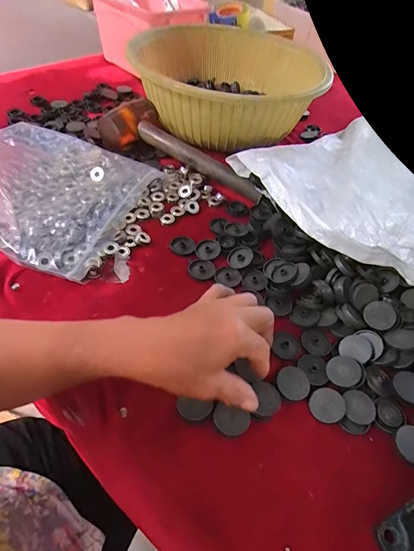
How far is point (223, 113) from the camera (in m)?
0.577
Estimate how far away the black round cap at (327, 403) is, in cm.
32.7
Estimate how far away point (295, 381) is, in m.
0.331
